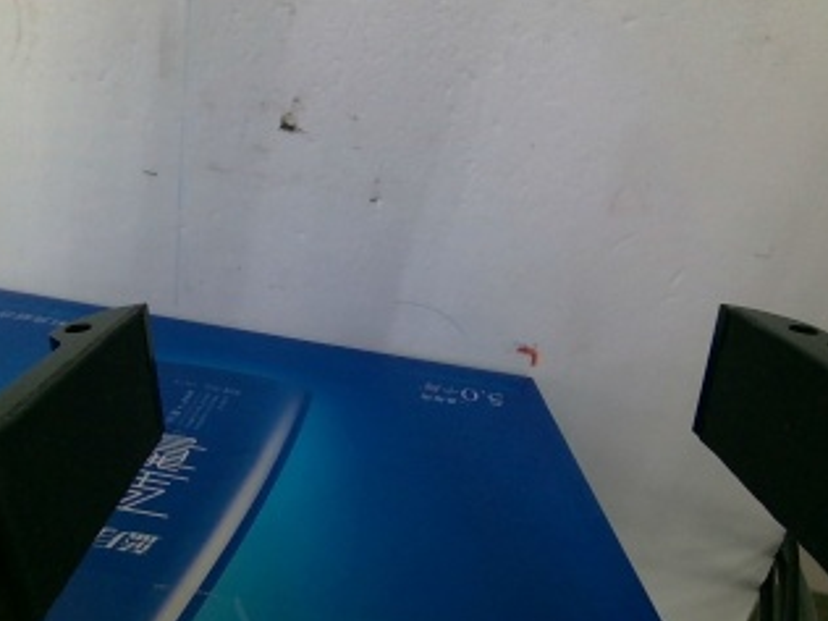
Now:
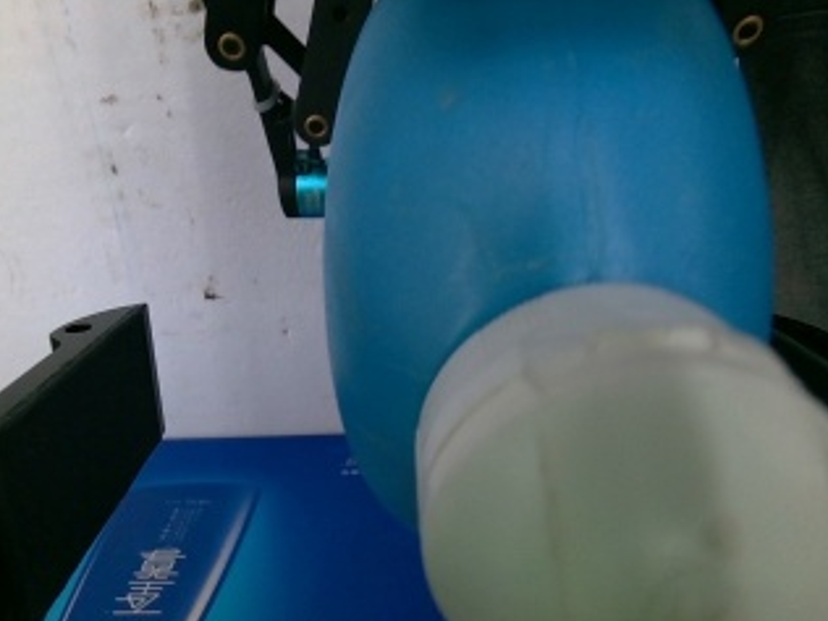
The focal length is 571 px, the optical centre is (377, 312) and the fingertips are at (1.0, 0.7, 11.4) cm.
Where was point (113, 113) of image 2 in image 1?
out of view
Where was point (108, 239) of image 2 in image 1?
[170, 10]
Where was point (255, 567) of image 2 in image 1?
[307, 479]
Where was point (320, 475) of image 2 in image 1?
[393, 394]
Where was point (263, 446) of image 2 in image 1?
[308, 351]
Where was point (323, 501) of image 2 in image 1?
[403, 423]
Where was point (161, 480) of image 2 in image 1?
[169, 357]
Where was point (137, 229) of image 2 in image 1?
[214, 5]
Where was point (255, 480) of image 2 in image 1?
[305, 382]
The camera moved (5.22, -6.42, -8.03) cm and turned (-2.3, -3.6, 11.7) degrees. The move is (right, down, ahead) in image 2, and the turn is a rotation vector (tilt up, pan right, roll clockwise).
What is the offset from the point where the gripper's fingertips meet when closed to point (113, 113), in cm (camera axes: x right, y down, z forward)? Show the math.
Same point in image 1: out of view, so can't triangulate
Depth ~ 26.4 cm
Right of the camera = (x - centre x) * depth / focal length = (113 - 377) * 26.4 / 571 = -12.2 cm
Down from the camera = (y - centre y) * depth / focal length = (113 - 312) * 26.4 / 571 = -9.2 cm
Offset = (right, down, depth) - fingertips = (-12.2, -9.2, 26.4) - (1.0, 0.7, 11.4) = (-13.2, -9.9, 15.0) cm
If I closed now, would that point be between the fingertips? no
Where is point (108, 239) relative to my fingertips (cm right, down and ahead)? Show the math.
Same point in image 1: (170, 10)
Lens distortion: small
Without the rotation = (170, 10) rotated by (2.3, 3.6, -11.7) degrees = (147, 33)
Parallax in y = 33 - 239 = -206 px
Pixels from centre = 33 - 312 = -279 px
Depth = (focal length * move down - pixels from centre * move ahead) / parallax = (571 * (-6.42) - (-279) * (-8.03)) / (-206) = (-3665.82 - 2240.37) / (-206) = -5906.19 / (-206) = 28.7 cm
Right of the camera = (x - centre x) * depth / focal length = (108 - 377) * 28.7 / 571 = -13.5 cm
Down from the camera = (y - centre y) * depth / focal length = (239 - 312) * 28.7 / 571 = -3.7 cm
Offset = (right, down, depth) - fingertips = (-13.5, -3.7, 28.7) - (1.0, 0.7, 11.4) = (-14.5, -4.4, 17.3) cm
If I closed now, would that point be between the fingertips? no
